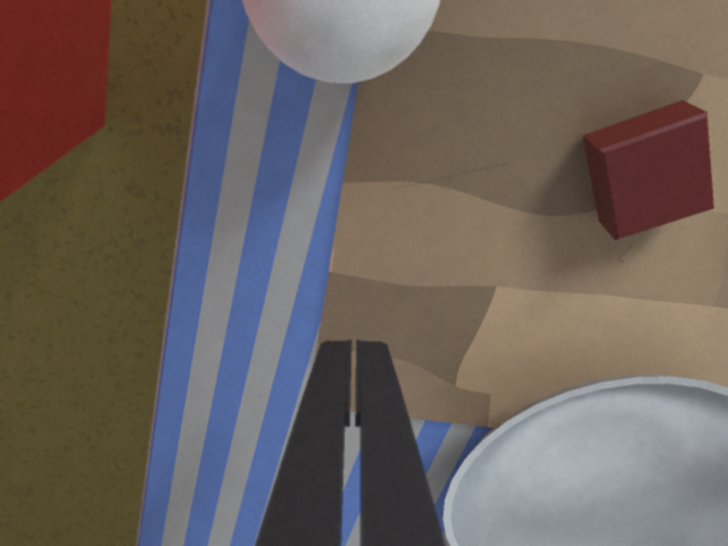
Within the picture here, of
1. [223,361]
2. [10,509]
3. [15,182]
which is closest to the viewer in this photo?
[223,361]

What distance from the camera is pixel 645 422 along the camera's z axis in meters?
0.22

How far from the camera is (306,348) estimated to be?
8.25 inches

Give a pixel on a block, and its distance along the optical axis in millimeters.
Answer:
(651,168), 158 millimeters

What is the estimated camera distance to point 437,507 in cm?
25.6

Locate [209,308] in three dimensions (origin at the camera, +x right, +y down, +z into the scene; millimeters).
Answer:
(-55, 13, 200)

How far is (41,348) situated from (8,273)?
0.536 feet

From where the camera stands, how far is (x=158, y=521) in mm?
259

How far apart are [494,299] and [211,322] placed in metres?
0.10

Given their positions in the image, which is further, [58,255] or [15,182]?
[58,255]

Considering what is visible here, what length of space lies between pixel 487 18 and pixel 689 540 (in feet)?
0.76

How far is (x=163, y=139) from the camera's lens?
0.86m

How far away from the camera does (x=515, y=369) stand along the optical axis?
21.4 cm

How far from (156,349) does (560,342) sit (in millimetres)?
979

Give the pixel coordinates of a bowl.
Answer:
(600, 469)

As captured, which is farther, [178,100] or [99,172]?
[99,172]

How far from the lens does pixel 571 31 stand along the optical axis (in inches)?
6.07

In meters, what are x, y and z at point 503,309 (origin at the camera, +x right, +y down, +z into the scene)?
(0.049, 0.013, 0.201)

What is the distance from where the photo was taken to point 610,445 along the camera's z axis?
23.0cm
